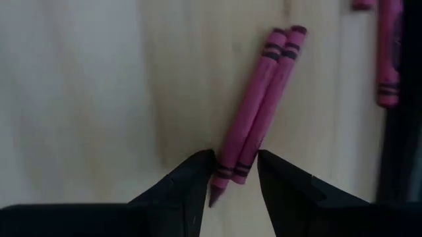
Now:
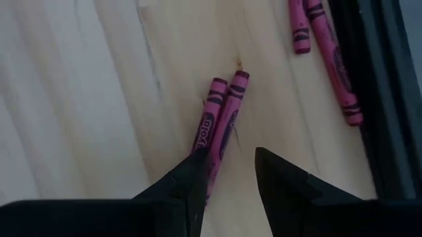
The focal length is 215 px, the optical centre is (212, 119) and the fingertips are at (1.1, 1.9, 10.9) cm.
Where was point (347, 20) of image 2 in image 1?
out of view
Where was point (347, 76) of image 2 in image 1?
[399, 49]
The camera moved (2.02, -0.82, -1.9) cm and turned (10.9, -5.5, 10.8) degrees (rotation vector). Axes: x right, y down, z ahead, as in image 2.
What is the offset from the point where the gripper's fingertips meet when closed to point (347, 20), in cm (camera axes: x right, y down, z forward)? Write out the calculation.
Same point in image 1: out of view, so can't triangulate
Estimated depth ≈ 12.2 cm
Right of the camera = (x − centre x) × depth ÷ focal length = (347 − 212) × 12.2 ÷ 215 = 7.7 cm
Down from the camera = (y − centre y) × depth ÷ focal length = (20 − 119) × 12.2 ÷ 215 = -5.6 cm
From the fingertips = (right, down, depth) − fingertips = (7.7, -5.6, 12.2) − (1.1, 1.9, 10.9) = (6.6, -7.5, 1.3) cm
If I closed now, would that point be between the fingertips? no
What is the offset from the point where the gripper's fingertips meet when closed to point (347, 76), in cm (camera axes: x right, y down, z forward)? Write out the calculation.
Same point in image 1: (399, 49)
Lens distortion: small
Corrected for the turn = (399, 49) rotated by (-10.9, 5.5, -10.8) degrees = (412, 52)
Disparity in x = 412 − 347 = 65 px
Pixels from centre = 412 − 212 = 200 px
Depth = (focal length × move right − pixels from centre × move ahead) ÷ disparity = (215 × 2.02 − 200 × (-1.9)) ÷ 65 = (434.3 − (-380)) ÷ 65 = 814.3 ÷ 65 = 12.5 cm
Right of the camera ≈ 8.0 cm
Down from the camera ≈ -2.6 cm
From the fingertips = (right, down, depth) − fingertips = (8.0, -2.6, 12.5) − (1.1, 1.9, 10.9) = (6.9, -4.5, 1.6) cm
If I closed now, would that point be between the fingertips? no
